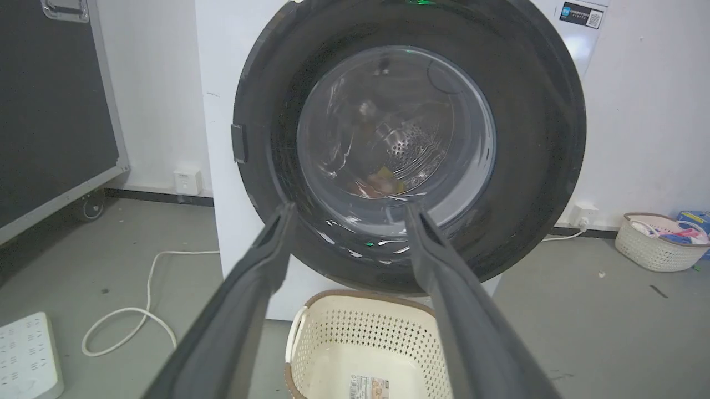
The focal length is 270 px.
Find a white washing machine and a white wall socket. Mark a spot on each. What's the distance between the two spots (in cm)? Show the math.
White washing machine: at (410, 101), depth: about 45.9 cm
White wall socket: at (188, 178), depth: about 107.6 cm
Offset in the image plane: about 76.5 cm
Depth offset = 107.6 - 45.9 = 61.7 cm
Straight-line distance = sqrt(offset in the image plane^2 + depth offset^2) = sqrt(76.5^2 + 61.7^2) = 98.3 cm
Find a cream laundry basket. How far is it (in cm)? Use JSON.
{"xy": [363, 345], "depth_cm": 63.5}
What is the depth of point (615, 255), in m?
1.09
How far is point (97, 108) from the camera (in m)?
0.89
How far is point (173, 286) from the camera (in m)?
0.75
